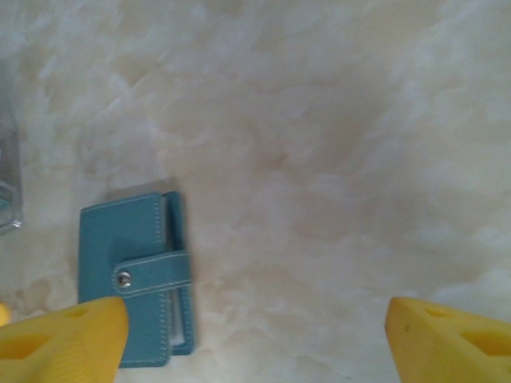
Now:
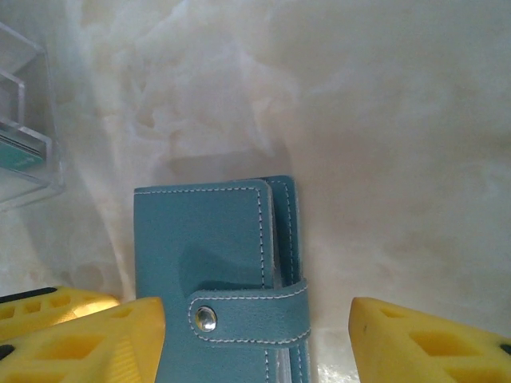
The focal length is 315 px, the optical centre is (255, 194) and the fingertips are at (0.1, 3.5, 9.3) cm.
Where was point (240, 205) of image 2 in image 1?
[146, 207]
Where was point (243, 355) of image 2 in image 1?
[148, 299]
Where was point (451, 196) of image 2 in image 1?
[258, 191]
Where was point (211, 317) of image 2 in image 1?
[127, 278]
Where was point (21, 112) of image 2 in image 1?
out of view
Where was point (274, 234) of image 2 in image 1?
[166, 223]
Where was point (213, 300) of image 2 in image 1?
[129, 266]
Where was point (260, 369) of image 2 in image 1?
[158, 306]
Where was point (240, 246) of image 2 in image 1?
[145, 231]
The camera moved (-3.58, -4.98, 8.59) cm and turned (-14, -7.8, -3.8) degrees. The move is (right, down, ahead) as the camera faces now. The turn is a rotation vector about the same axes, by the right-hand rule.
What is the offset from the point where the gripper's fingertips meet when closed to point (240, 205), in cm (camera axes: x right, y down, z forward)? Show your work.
Same point in image 1: (146, 207)
Lens distortion: small
Corrected for the turn = (146, 207) rotated by (14, 7.8, 3.8) degrees = (192, 124)
Shift in y = 124 - 205 = -81 px
Pixels from centre = 124 - 194 = -70 px
Depth = (focal length × move down - pixels from centre × move ahead) / shift = (315 × (-4.98) - (-70) × 8.59) / (-81) = (-1568.7 - (-601.3)) / (-81) = -967.4 / (-81) = 11.9 cm
Right of the camera = (x - centre x) × depth / focal length = (240 - 255) × 11.9 / 315 = -0.6 cm
Down from the camera = (y - centre y) × depth / focal length = (205 - 194) × 11.9 / 315 = 0.4 cm
From the fingertips = (right, down, depth) - fingertips = (-0.6, 0.4, 11.9) - (0.1, 3.5, 9.3) = (-0.7, -3.1, 2.6) cm
If I closed now, would that point be between the fingertips? no
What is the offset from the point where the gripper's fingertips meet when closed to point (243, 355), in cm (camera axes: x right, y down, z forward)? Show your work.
Same point in image 1: (148, 299)
Lens distortion: small
Corrected for the turn = (148, 299) rotated by (14, 7.8, 3.8) degrees = (194, 211)
Shift in y = 211 - 355 = -144 px
Pixels from centre = 211 - 194 = 17 px
Depth = (focal length × move down - pixels from centre × move ahead) / shift = (315 × (-4.98) - 17 × 8.59) / (-144) = (-1568.7 - 146.03) / (-144) = -1714.73 / (-144) = 11.9 cm
Right of the camera = (x - centre x) × depth / focal length = (243 - 255) × 11.9 / 315 = -0.5 cm
Down from the camera = (y - centre y) × depth / focal length = (355 - 194) × 11.9 / 315 = 6.1 cm
From the fingertips = (right, down, depth) - fingertips = (-0.5, 6.1, 11.9) - (0.1, 3.5, 9.3) = (-0.6, 2.6, 2.6) cm
If I closed now, would that point be between the fingertips? no
